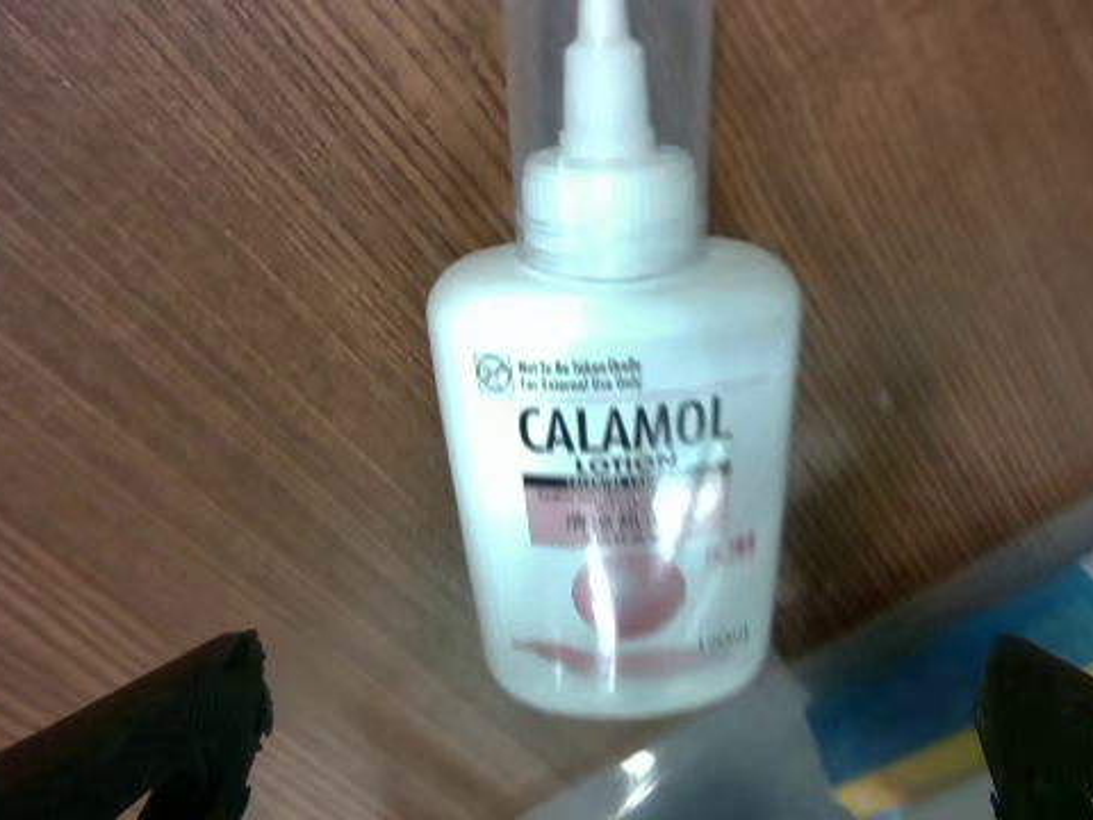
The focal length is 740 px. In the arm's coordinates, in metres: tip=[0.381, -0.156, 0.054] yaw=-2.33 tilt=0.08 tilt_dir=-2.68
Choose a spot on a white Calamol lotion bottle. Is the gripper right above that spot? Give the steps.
White Calamol lotion bottle: at (615, 326)
Spot straight below the gripper: (607, 520)
Error right in the picture ≈ 0.002 m
Error up in the picture ≈ 0.035 m
Picture right, in the arm's axes = (cos(yaw), sin(yaw)) = (cos(-2.33), sin(-2.33)) = (-0.688, -0.725)
Picture up, in the arm's axes = (-sin(yaw), cos(yaw)) = (0.725, -0.688)
Move = error right × picture right + error up × picture up = 0.002 × (-0.688, -0.725) + 0.035 × (0.725, -0.688) = (0.024, -0.026) m
New position = tip + move = (0.381, -0.156) + (0.024, -0.026) = (0.405, -0.182) m
Distance to move = √(0.024² + (-0.026)²) = 0.035 m
Lined up (within 0.02 m)? 0.035 ≥ 0.02, so no
